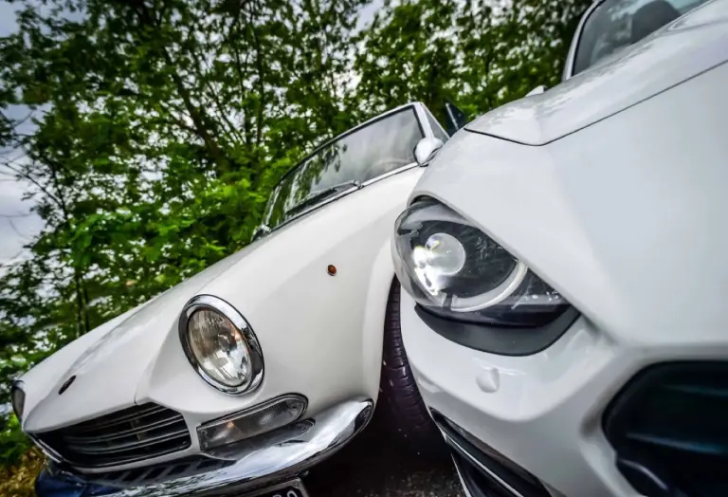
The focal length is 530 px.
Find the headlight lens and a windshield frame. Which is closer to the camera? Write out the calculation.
Headlight lens: at (467, 271), depth ≈ 112.7 cm
Windshield frame: at (380, 117), depth ≈ 278.0 cm
Depths: 112.7 < 278.0
Closer to the camera: headlight lens
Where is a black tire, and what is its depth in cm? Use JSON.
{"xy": [404, 388], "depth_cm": 170.3}
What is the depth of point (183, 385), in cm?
160.1
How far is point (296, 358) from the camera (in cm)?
157.1
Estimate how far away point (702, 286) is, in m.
0.831
